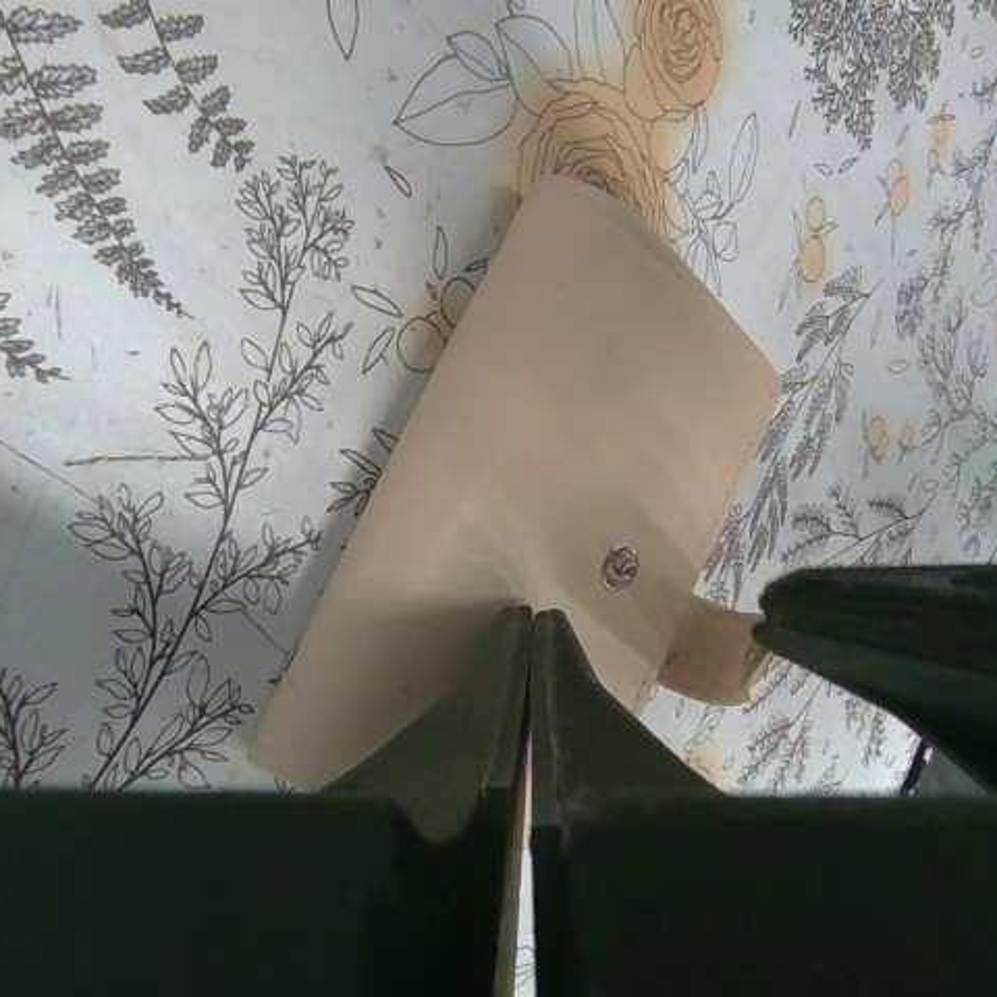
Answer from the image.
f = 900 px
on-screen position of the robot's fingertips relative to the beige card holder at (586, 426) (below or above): Below.
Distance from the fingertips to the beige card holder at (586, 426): 3.4 centimeters.
